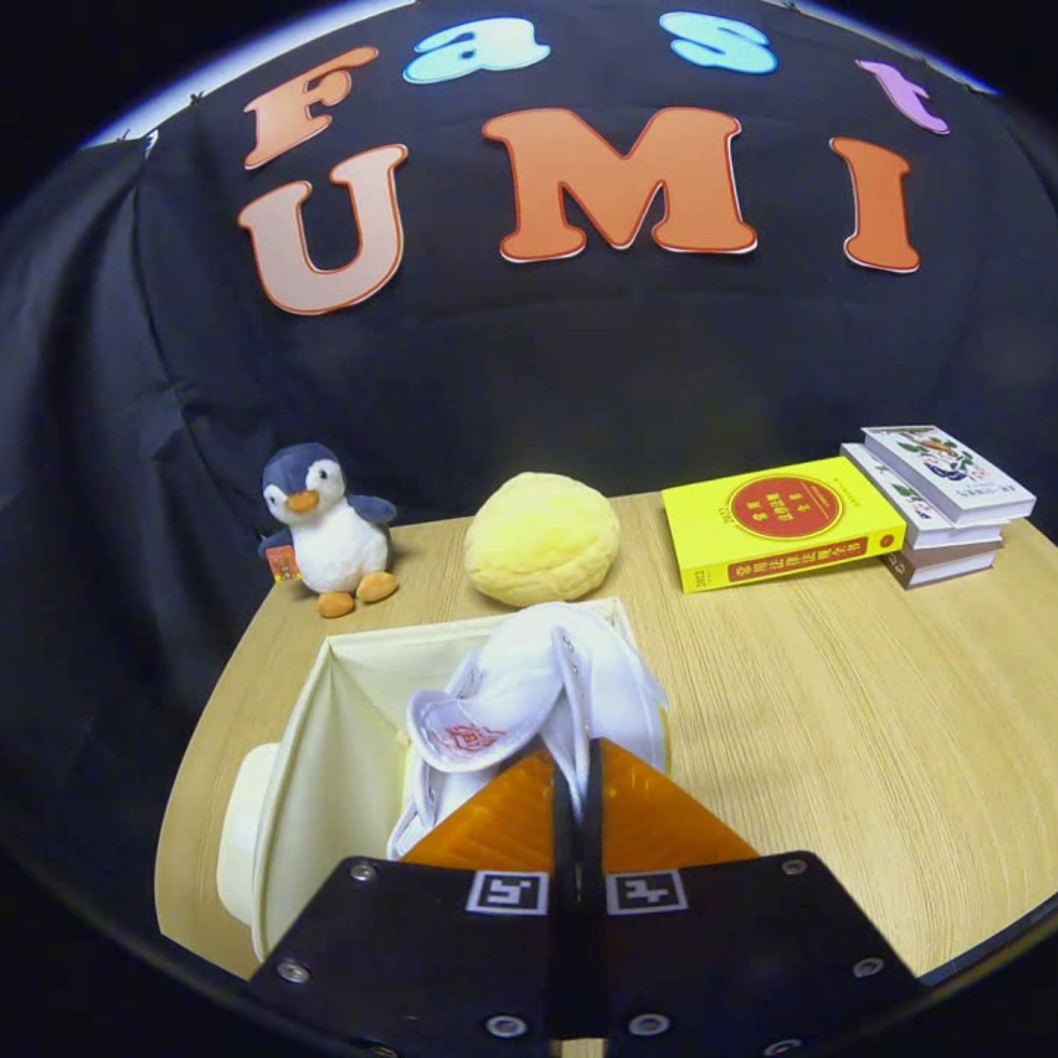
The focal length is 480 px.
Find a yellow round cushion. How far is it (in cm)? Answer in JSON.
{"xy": [542, 538], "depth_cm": 45.2}
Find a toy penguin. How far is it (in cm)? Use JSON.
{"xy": [326, 526], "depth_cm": 49.9}
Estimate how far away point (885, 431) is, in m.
0.588
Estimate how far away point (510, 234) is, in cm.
50.0
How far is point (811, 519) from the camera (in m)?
0.483
